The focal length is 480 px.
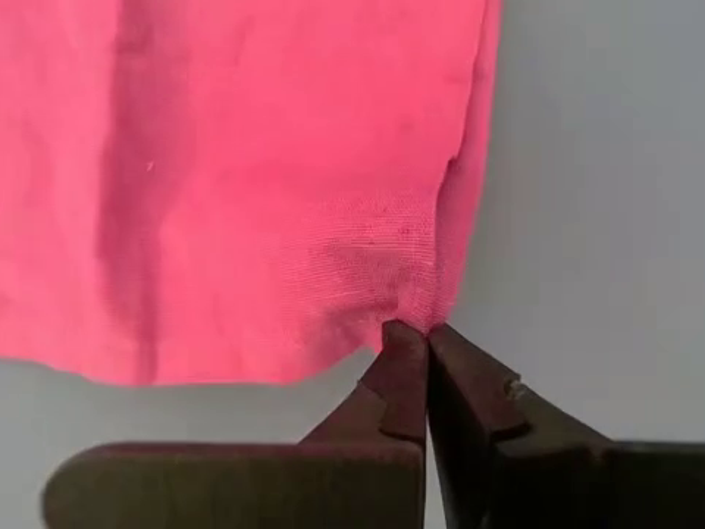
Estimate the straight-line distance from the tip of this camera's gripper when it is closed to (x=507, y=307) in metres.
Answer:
0.066

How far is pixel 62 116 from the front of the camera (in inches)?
5.68

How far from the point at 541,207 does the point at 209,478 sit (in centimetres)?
15.0

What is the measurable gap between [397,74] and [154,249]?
0.091 m

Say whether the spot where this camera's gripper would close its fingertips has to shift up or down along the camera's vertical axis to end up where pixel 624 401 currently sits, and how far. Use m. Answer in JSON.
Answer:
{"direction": "down", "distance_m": 0.029}

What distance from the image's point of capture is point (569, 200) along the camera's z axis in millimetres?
160

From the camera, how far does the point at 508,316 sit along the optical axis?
162 mm

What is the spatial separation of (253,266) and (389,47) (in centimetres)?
7.7

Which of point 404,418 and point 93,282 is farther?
point 93,282

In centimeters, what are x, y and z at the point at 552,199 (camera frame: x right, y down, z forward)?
(6.9, -2.3, 16.0)

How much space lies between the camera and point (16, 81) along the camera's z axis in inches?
5.73

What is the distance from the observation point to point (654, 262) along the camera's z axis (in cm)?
16.1

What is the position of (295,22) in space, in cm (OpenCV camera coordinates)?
(-1.7, -7.2, 14.3)

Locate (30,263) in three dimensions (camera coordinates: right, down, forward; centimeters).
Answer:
(-9.8, 0.0, 15.0)

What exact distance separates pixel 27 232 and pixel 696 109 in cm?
22.4

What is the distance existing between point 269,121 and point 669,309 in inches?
5.95

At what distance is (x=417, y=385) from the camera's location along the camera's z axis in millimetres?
72

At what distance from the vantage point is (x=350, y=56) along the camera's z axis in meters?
0.143

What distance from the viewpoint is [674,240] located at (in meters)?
0.161

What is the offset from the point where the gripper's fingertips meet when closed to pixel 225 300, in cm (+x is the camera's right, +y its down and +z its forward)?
(-5.5, -0.9, 3.9)

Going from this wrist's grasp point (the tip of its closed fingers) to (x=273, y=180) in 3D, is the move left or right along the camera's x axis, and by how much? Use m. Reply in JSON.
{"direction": "left", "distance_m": 0.040}

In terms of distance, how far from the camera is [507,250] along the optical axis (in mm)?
161

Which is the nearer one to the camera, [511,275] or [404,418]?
[404,418]
